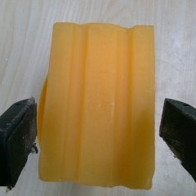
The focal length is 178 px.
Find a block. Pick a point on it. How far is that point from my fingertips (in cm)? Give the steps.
Where the fingertips would meet: at (98, 109), depth ≈ 11.4 cm
Block: at (100, 110), depth ≈ 11.3 cm
Forward = object depth − fingertip depth = 11.3 − 11.4 = -0.1 cm
Right of the fingertips ≈ 0.1 cm
Down from the fingertips ≈ 0.0 cm
Straight-line distance = √(forward² + right² + down²) = √((-0.1)² + 0.1² + 0.0²) = 0.1 cm
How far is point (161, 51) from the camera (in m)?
0.207
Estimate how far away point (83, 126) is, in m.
0.111
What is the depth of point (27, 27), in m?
0.223
